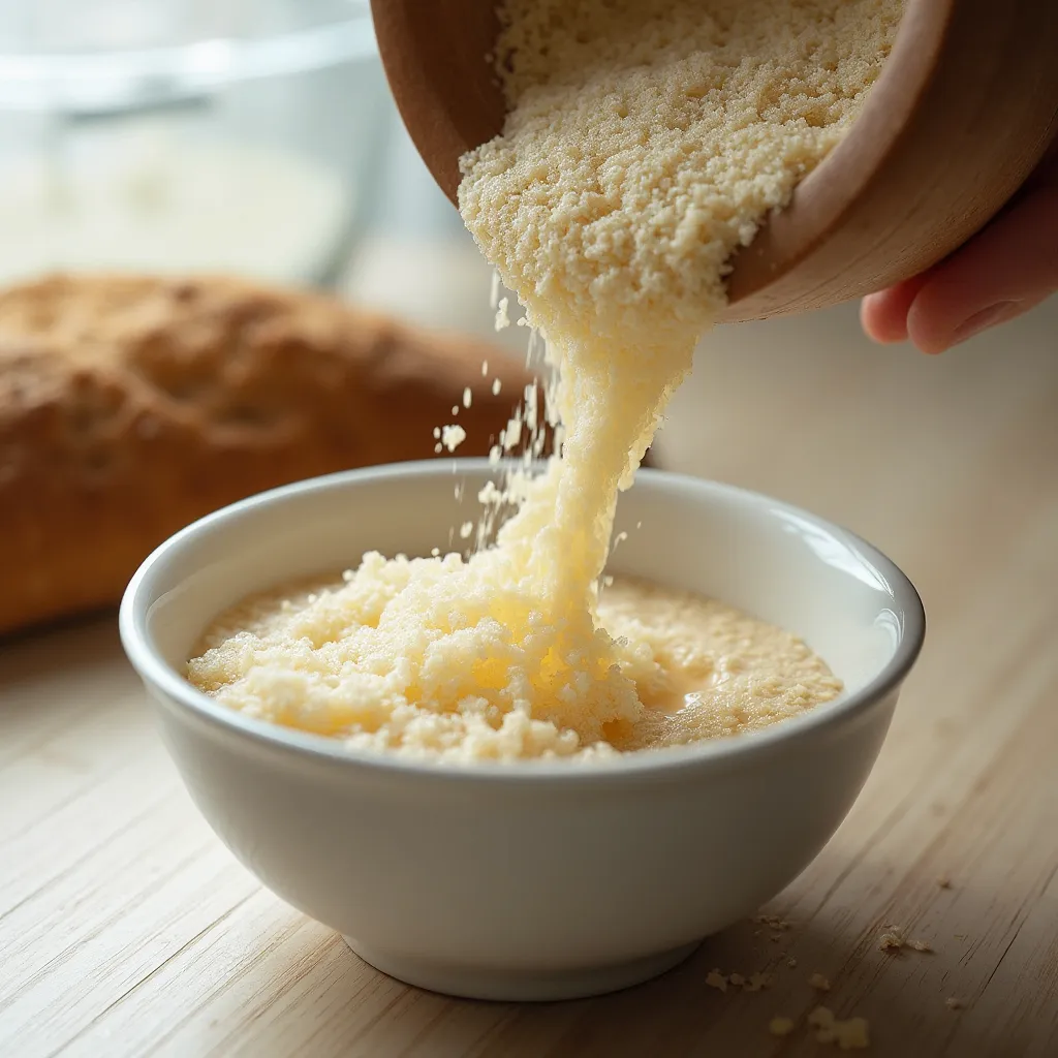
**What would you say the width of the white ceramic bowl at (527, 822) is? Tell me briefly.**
Around 11.6cm across.

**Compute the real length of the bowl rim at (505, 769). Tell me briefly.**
Around 12.9cm, longest side.

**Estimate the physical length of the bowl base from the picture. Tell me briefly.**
It's 5.8cm long.

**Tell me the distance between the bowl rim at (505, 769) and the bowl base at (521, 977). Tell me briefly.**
~5.4cm

